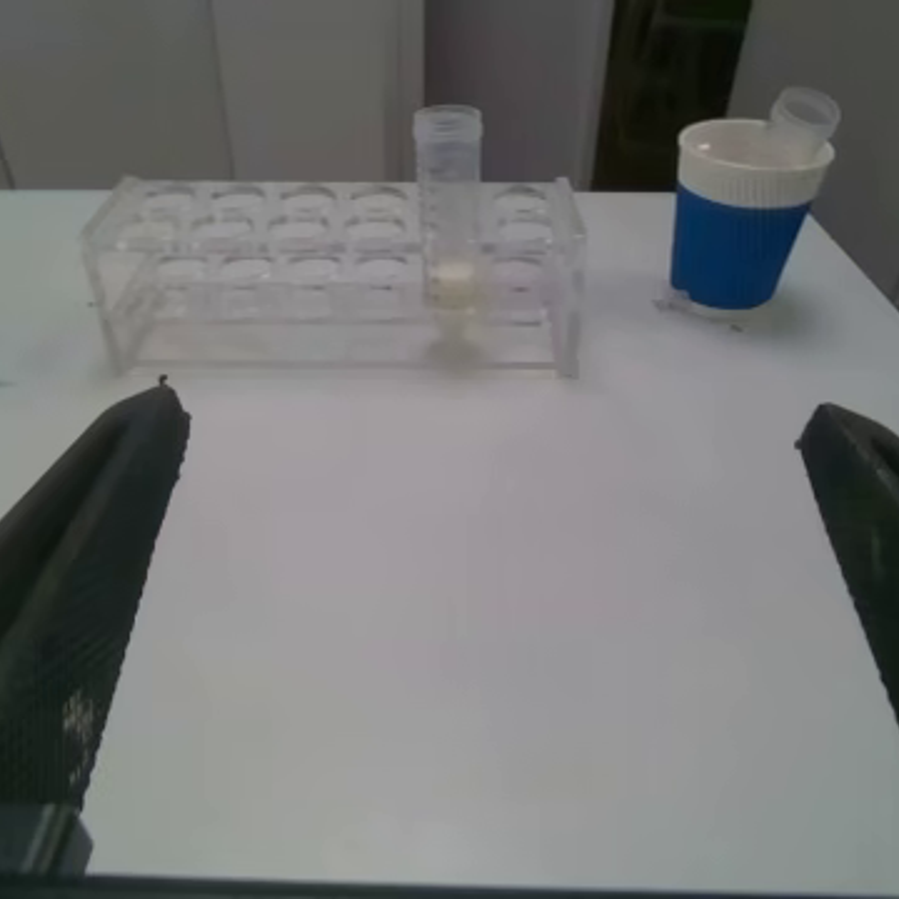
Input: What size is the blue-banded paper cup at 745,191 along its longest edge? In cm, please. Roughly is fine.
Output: 10
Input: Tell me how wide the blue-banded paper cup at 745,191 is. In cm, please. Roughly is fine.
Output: 6
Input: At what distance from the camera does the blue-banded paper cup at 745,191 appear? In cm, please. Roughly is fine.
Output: 40
